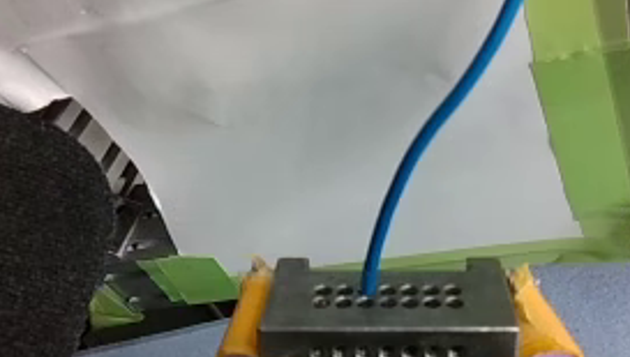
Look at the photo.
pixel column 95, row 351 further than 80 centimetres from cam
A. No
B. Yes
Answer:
A.
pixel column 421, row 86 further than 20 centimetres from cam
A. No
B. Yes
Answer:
B.
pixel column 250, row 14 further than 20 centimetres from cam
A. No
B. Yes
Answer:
B.
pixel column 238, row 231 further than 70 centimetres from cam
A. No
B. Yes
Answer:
A.
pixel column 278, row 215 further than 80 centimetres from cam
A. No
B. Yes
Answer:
A.
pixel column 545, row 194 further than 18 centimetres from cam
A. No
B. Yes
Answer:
B.
